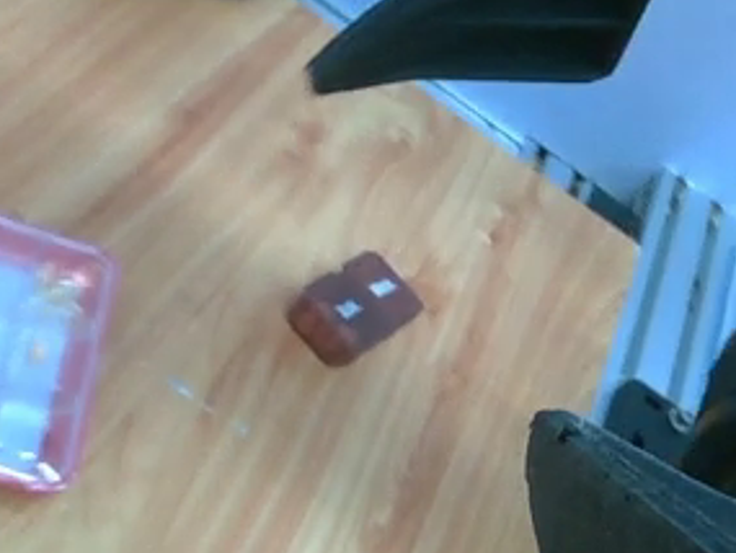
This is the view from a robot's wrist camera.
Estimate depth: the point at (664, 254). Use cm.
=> 66.0
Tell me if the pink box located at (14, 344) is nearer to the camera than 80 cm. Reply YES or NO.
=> YES
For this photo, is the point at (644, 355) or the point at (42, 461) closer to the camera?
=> point at (42, 461)
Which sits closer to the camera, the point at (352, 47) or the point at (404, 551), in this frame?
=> point at (352, 47)
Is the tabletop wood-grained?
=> Yes, the tabletop has a wood-grain pattern.
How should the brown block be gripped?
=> Gently, by its opposite sides.
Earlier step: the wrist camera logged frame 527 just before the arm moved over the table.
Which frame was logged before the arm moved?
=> Frame 527 was logged just before the arm moved.
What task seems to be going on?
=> The gripper seems to be about to pick up the small brown block, perhaps to put it in the pink container.
